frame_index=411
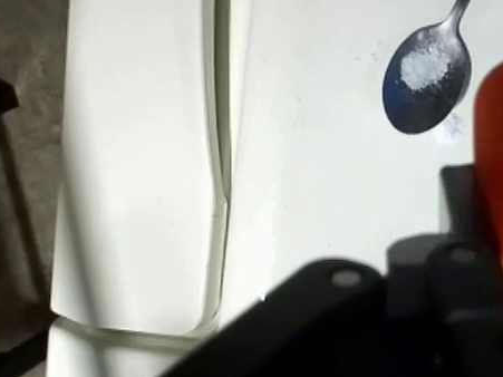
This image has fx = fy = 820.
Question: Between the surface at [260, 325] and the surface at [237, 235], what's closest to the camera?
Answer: Closer: the surface at [260, 325]

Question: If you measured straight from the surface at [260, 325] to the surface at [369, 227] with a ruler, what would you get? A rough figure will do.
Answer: Roughly 33 centimeters in a straight line.

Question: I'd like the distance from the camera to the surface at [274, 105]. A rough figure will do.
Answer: The surface at [274, 105] sits about 43 centimeters away.

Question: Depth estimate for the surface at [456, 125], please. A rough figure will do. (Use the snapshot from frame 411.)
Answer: Looks like 41 centimeters.

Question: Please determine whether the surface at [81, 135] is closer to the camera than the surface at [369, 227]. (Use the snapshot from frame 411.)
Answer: No.

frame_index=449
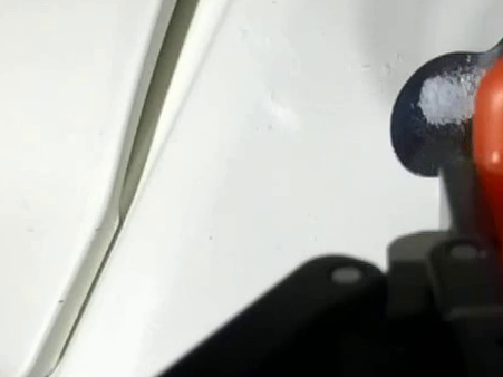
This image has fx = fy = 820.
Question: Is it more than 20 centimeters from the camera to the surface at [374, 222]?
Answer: Yes.

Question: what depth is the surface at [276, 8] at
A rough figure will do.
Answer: The camera is 31 centimeters from the surface at [276, 8].

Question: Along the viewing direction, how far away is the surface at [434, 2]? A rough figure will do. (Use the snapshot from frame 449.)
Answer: 30 centimeters, roughly.

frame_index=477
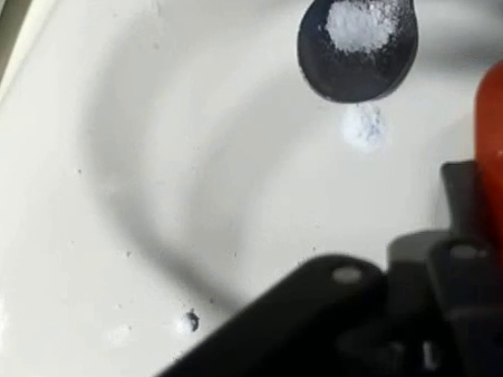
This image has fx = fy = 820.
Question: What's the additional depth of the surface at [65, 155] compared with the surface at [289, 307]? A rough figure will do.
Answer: About 16 centimeters further away.

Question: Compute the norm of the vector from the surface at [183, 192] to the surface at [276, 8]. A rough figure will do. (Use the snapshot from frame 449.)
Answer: Around 8 centimeters, point to point.

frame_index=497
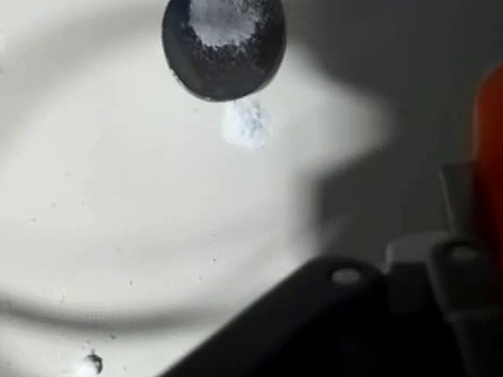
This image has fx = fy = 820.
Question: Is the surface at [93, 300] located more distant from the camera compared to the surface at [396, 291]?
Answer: Yes.

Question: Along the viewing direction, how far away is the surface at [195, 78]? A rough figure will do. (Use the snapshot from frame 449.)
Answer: Roughly 32 centimeters from the viewpoint.

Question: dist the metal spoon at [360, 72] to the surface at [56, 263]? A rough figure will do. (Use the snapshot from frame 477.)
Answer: ~12 centimeters

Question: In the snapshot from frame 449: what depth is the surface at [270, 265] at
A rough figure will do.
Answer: 31 centimeters or so.

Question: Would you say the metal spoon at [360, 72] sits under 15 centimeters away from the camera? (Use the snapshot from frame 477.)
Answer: No.

